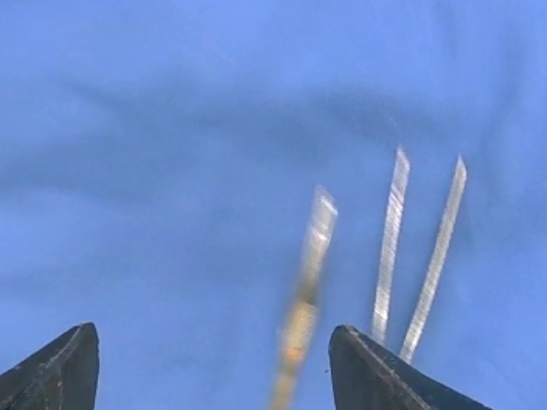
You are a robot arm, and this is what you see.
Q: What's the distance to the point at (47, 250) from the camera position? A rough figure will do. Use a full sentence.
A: Measured from the camera, the point at (47, 250) is 0.23 metres away.
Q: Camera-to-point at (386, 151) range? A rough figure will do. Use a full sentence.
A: From where the picture was taken, the point at (386, 151) is about 0.22 metres away.
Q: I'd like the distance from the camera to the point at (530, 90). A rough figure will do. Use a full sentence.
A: The point at (530, 90) lies at roughly 0.22 metres from the camera.
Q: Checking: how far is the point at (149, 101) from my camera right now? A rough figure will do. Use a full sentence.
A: The distance between the lens and the point at (149, 101) is 0.22 metres.
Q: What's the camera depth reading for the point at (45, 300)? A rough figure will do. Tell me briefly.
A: The camera depth at the point at (45, 300) is 0.24 metres.
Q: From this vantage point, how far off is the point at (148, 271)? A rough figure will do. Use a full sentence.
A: In camera coordinates, the point at (148, 271) has a depth of 0.23 metres.
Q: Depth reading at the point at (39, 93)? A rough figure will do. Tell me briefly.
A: The point at (39, 93) sits 0.22 metres from the camera.
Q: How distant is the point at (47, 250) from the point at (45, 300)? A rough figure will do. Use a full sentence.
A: The estimated distance from the point at (47, 250) to the point at (45, 300) is 0.02 metres.
